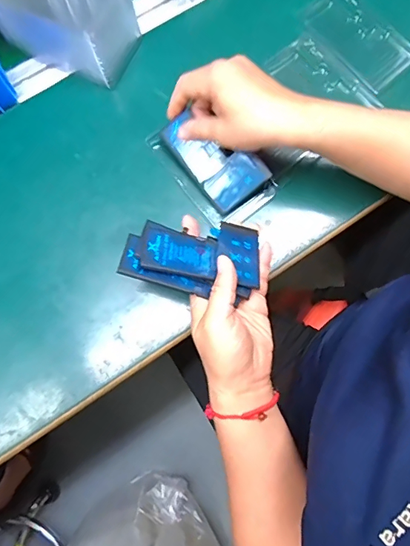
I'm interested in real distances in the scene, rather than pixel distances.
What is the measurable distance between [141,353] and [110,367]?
32mm

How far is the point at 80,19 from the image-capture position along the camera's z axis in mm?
433

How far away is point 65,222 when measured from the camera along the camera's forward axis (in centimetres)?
43.1

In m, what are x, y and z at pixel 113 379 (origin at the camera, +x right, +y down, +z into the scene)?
(-0.084, 0.098, 0.407)

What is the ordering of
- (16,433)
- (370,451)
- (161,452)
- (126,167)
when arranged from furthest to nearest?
(161,452)
(126,167)
(16,433)
(370,451)

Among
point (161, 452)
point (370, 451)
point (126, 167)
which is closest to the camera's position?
point (370, 451)

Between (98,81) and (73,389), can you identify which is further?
(98,81)

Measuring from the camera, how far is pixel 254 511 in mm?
362

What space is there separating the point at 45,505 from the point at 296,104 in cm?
103.5

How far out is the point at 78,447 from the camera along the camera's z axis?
1.03m

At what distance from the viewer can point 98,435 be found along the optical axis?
1.05 metres

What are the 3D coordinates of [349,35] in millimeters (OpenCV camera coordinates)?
(158, -261, 458)

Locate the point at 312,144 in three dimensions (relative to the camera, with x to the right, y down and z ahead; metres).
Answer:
(0.090, -0.108, 0.358)

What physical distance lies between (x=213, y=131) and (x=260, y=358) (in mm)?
200

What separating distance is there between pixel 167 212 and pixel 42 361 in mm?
183

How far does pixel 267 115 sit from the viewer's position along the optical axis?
1.144 feet

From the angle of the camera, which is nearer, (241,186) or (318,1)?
(241,186)

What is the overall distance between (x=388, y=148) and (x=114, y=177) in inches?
10.17

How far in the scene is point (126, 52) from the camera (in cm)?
45.7

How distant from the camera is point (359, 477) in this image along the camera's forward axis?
0.808ft

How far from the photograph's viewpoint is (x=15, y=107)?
448 millimetres

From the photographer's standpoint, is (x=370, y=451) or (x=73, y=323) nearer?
(x=370, y=451)

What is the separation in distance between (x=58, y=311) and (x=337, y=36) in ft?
1.35
